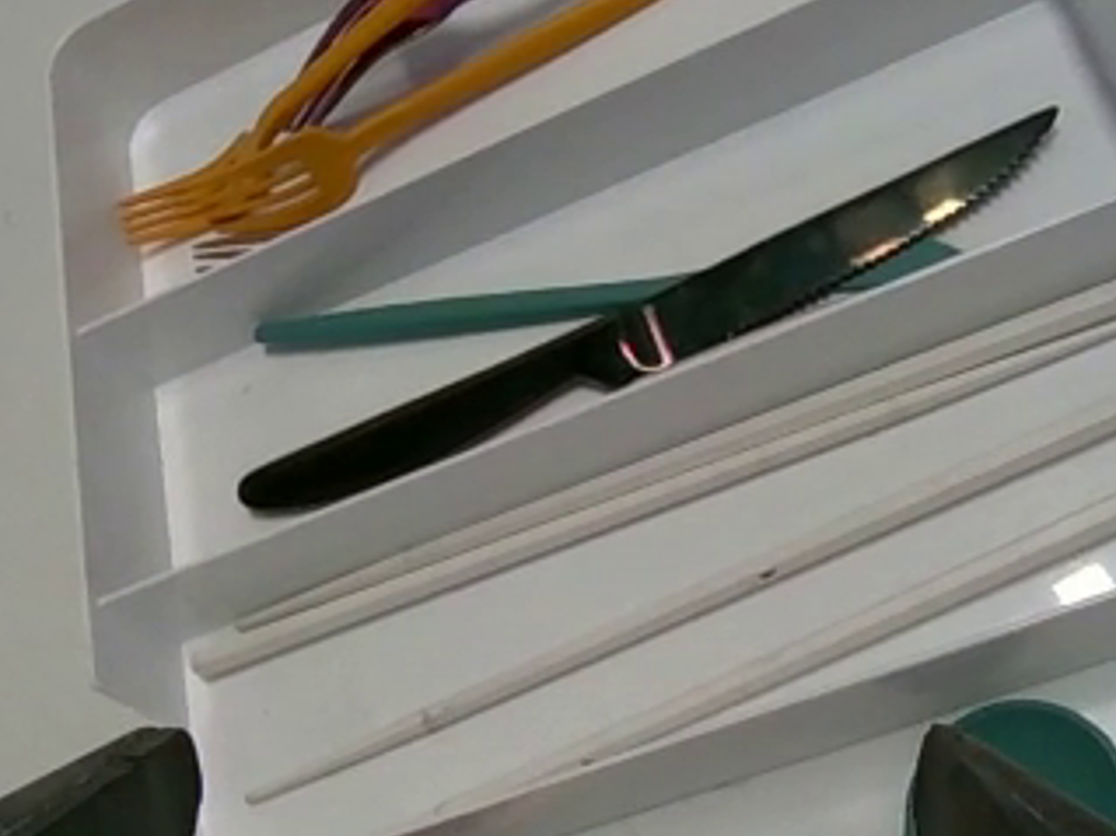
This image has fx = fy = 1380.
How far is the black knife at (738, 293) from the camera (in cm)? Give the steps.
True size ≈ 20.3 cm
Edges: (265, 509), (1026, 163)
Size in the image = √((1026 - 265)² + (509 - 163)²) = 836 px
Distance = focal length · true size / size in the image = 1380 · 20.3 / 836 = 33.5 cm
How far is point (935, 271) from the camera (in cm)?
28.4
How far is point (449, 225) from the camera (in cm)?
35.3
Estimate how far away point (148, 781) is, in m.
0.137
